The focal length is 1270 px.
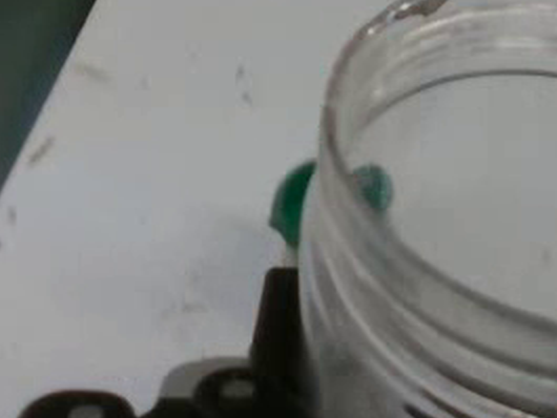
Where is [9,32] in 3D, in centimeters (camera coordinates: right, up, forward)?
(-20.8, 13.7, 97.4)

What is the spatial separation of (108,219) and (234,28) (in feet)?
0.42

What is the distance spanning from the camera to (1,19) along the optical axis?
958 mm

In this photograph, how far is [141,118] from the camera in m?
0.58

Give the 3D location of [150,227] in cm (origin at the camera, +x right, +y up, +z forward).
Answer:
(-5.4, -0.8, 53.1)

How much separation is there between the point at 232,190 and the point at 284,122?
4.4cm

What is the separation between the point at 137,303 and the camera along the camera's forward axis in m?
0.51

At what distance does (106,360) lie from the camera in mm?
488

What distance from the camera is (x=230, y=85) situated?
1.916 ft

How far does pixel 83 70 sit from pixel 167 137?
6.8cm

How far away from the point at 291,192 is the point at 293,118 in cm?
17.9

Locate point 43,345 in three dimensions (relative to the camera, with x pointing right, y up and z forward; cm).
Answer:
(-9.1, -5.3, 49.7)

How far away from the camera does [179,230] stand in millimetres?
528

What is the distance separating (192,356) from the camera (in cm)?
48.4

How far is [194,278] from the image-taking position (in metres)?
0.51

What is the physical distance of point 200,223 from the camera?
52.8 centimetres
